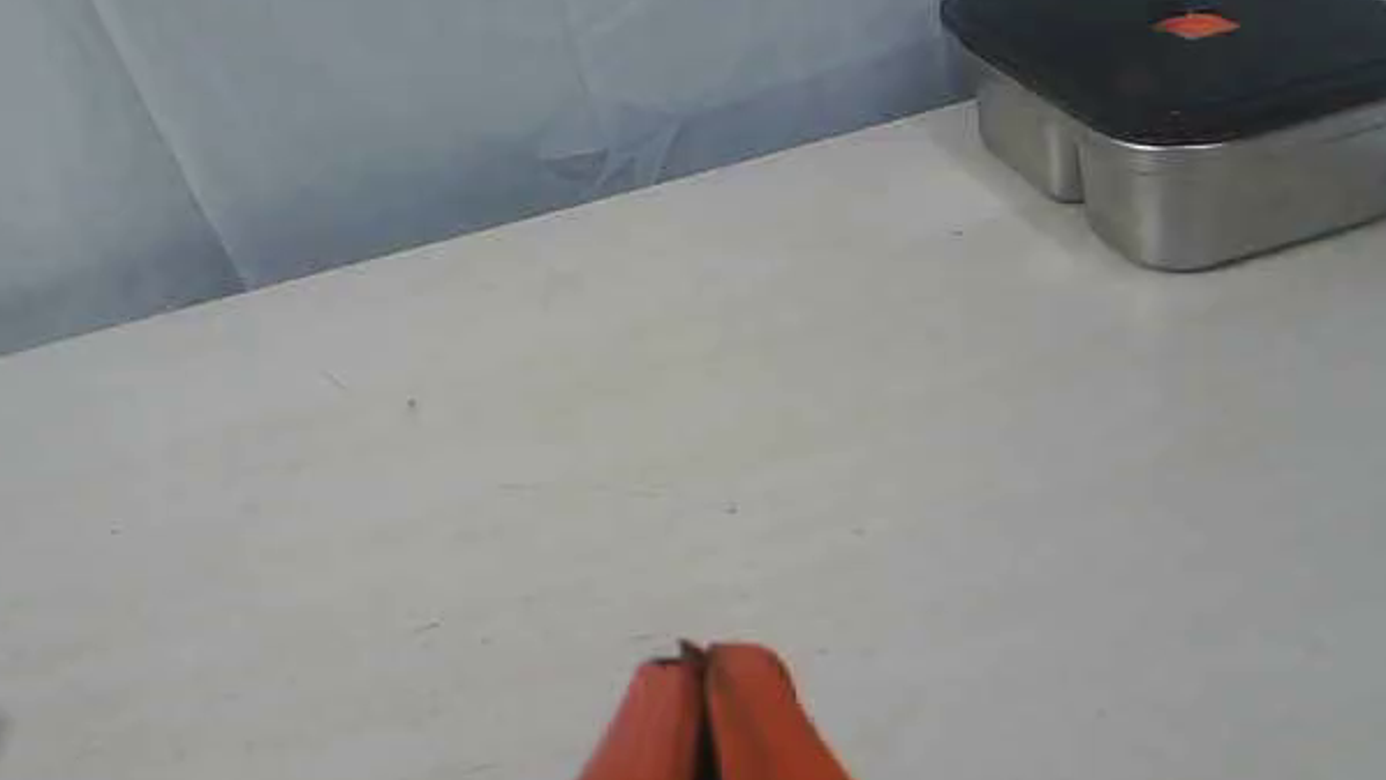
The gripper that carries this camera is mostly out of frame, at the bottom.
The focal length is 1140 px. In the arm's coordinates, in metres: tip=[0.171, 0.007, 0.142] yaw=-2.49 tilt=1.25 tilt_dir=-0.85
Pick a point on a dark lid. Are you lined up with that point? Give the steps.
Dark lid: at (1190, 89)
Where the gripper would land if lowered vertically: below the image
Offset right in the image ≈ 0.177 m
Offset up in the image ≈ 0.368 m
Image right, in the arm's axes = (cos(yaw), sin(yaw)) = (cos(-2.49), sin(-2.49)) = (-0.795, -0.606)
Image up, in the arm's axes = (-sin(yaw), cos(yaw)) = (0.606, -0.795)
Move = offset right × image right + offset up × image up = 0.177 × (-0.795, -0.606) + 0.368 × (0.606, -0.795) = (0.082, -0.400) m
New position = tip + move = (0.171, 0.007) + (0.082, -0.400) = (0.253, -0.393) m
Distance to move = √(0.082² + (-0.400)²) = 0.408 m
Lined up (within 0.02 m)? 0.408 ≥ 0.02, so no
